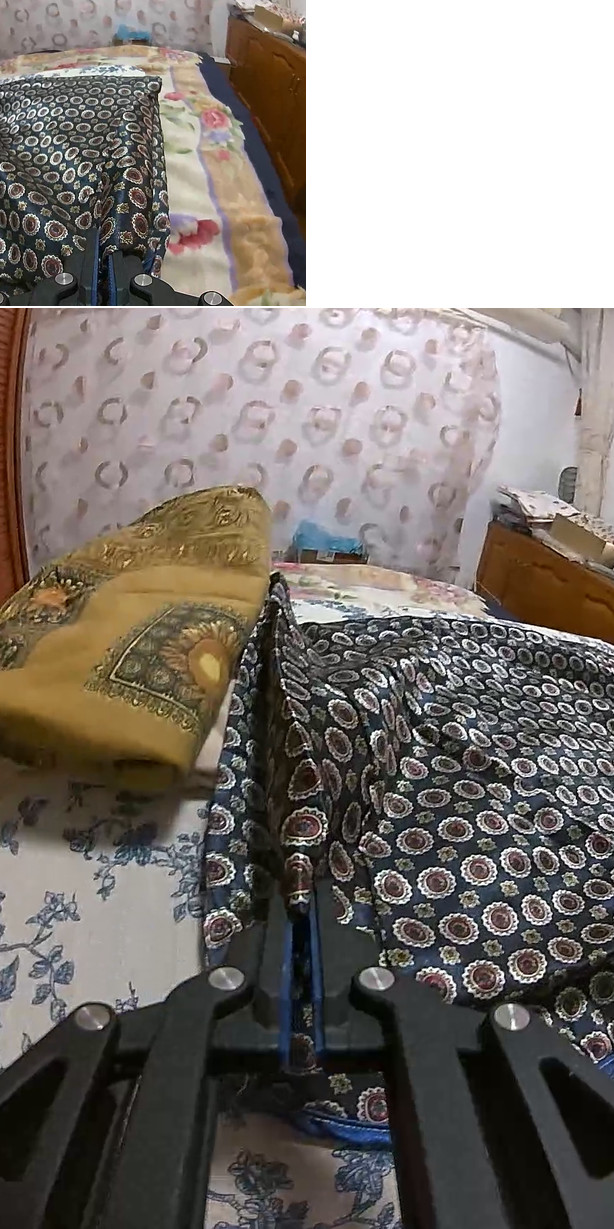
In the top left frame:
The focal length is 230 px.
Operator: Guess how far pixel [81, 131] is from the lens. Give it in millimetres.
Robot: 227 millimetres.
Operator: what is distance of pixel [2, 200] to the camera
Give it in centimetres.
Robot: 14.2 centimetres.
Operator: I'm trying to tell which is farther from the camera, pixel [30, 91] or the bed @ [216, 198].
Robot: The bed @ [216, 198].
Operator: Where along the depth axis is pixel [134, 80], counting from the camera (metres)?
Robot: 0.307 metres.
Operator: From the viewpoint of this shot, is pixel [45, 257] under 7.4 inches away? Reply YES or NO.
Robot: YES.
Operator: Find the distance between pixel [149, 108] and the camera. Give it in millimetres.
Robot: 265 millimetres.
